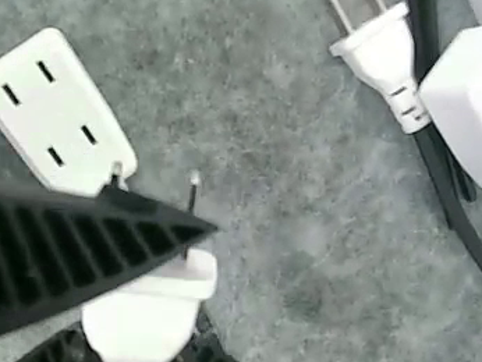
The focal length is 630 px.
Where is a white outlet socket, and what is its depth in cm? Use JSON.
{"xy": [53, 113], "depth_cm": 18.5}
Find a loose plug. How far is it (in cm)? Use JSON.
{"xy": [382, 42], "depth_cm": 19.8}
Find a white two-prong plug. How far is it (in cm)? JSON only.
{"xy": [133, 336], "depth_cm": 12.2}
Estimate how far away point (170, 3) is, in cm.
20.0
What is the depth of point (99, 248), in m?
0.103
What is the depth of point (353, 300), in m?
0.229
